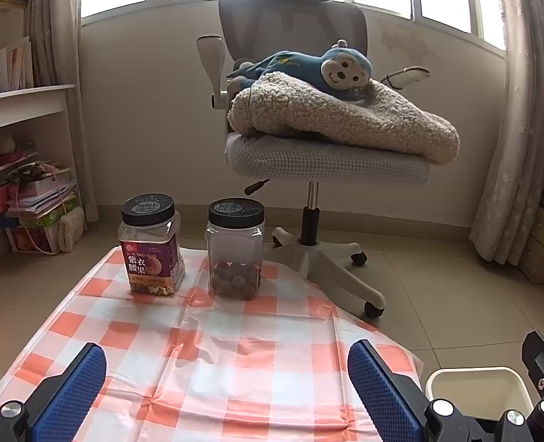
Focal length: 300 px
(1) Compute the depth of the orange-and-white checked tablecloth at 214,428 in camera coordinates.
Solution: ~29.1 cm
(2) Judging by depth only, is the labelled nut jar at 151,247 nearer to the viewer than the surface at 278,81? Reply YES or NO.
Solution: YES
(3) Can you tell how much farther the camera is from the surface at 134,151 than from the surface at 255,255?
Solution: ~79.3 cm
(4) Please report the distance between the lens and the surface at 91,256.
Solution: ~111.3 cm
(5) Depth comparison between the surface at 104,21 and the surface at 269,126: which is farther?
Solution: the surface at 104,21
